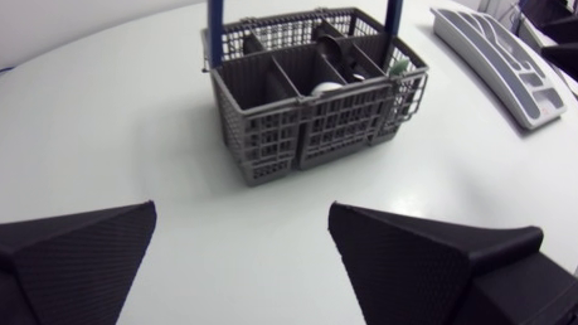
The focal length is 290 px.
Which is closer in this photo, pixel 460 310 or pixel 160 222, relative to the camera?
pixel 460 310

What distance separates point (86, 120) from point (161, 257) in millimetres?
256

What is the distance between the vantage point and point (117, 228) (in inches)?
2.94

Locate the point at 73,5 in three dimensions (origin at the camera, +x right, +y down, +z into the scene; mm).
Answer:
(-471, -350, 430)

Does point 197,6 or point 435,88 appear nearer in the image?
point 435,88

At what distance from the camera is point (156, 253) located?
257mm

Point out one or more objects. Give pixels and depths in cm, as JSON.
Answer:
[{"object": "basket", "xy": [316, 98], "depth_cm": 23.7}]

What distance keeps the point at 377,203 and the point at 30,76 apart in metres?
0.695

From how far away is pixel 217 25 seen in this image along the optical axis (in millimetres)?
215

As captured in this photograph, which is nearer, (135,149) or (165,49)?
(135,149)

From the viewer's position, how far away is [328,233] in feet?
0.950

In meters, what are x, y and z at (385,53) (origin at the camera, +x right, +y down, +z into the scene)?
(0.129, -0.136, 0.336)

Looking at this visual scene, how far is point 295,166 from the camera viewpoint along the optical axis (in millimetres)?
321

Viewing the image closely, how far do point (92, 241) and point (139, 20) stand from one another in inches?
25.33

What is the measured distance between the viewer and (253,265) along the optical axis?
264 millimetres

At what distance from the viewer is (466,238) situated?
0.188ft

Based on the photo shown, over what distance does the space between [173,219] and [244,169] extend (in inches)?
3.71

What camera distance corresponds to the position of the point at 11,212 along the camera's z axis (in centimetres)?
24.4
